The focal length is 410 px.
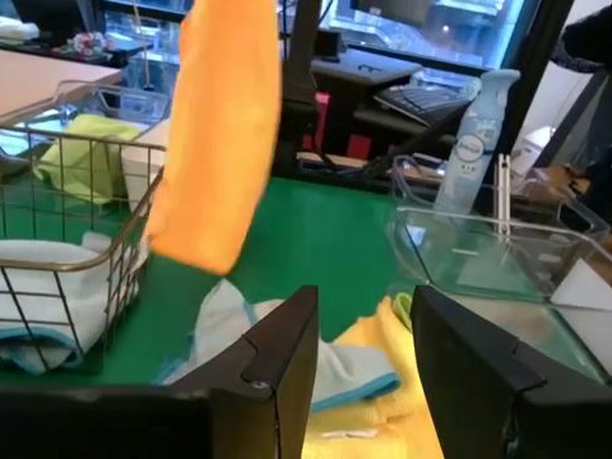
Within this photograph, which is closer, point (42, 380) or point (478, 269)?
point (42, 380)

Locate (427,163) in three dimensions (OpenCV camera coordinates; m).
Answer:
(0.257, -0.138, 0.865)

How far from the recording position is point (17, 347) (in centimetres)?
29.1

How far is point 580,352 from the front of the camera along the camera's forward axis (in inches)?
17.01

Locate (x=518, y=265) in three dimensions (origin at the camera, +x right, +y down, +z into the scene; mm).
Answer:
(258, 44, 492)

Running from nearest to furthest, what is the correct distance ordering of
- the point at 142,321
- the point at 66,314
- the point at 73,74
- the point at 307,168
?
1. the point at 66,314
2. the point at 142,321
3. the point at 307,168
4. the point at 73,74

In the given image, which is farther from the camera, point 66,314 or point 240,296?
point 240,296

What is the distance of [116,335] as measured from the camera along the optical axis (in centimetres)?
36.1

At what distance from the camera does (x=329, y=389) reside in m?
0.266

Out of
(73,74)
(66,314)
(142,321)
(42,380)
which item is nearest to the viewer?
(66,314)

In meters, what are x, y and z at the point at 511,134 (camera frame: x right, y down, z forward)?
(0.335, -0.154, 0.661)

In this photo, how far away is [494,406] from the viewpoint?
0.062m

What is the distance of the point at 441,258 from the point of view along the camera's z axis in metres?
0.489

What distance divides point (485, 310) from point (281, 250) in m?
0.256

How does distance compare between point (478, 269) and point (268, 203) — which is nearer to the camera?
point (478, 269)

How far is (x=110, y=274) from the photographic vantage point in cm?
28.5

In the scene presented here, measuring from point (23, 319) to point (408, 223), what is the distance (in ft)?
1.169

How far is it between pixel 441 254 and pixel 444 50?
11.035 feet

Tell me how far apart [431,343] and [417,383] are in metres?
0.225

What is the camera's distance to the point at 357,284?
0.488 meters

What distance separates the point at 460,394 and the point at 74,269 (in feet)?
0.761

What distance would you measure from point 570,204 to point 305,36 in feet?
1.514

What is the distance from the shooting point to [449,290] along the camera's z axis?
1.645 feet
